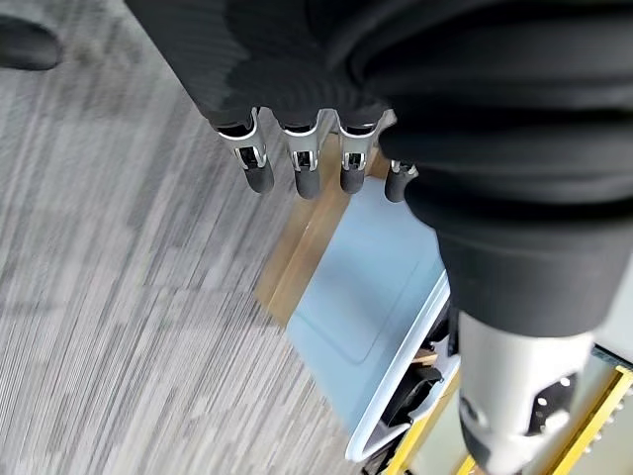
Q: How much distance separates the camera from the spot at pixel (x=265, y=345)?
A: About 84.4 cm.
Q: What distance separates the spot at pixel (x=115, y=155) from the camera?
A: About 45.9 cm.
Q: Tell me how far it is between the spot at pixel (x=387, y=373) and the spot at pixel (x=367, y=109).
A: About 43.4 cm.
